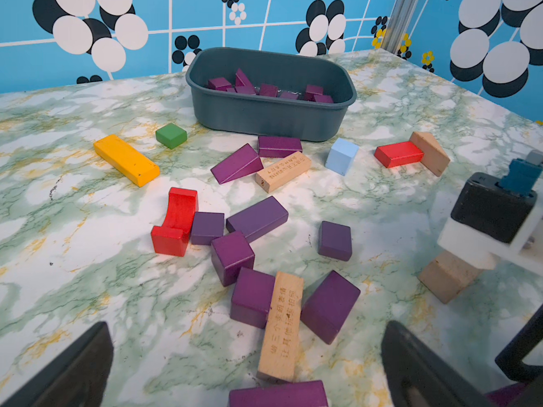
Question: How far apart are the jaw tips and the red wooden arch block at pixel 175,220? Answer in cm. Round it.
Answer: The red wooden arch block at pixel 175,220 is located 19 centimeters from the end effector's fingertips.

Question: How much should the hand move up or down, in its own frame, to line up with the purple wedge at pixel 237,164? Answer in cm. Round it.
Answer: In gripper coordinates, the vertical correction needed to align with the purple wedge at pixel 237,164 is 5 centimeters down.

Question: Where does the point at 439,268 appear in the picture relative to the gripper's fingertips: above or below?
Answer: In the picture, the point at 439,268 is above the gripper's fingertips.

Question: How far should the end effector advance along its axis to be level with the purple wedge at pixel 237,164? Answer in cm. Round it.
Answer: The forward offset of the purple wedge at pixel 237,164 from the gripper's fingertips along the gripper's pointing direction is 25 centimeters.

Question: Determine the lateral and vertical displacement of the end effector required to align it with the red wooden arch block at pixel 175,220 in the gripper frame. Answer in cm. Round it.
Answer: The sideways and vertical offset from the gripper's axis to the red wooden arch block at pixel 175,220 is 7 centimeters left and 7 centimeters down.

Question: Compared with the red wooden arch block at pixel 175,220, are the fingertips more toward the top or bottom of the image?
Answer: The fingertips are closer to the bottom edge than the red wooden arch block at pixel 175,220.

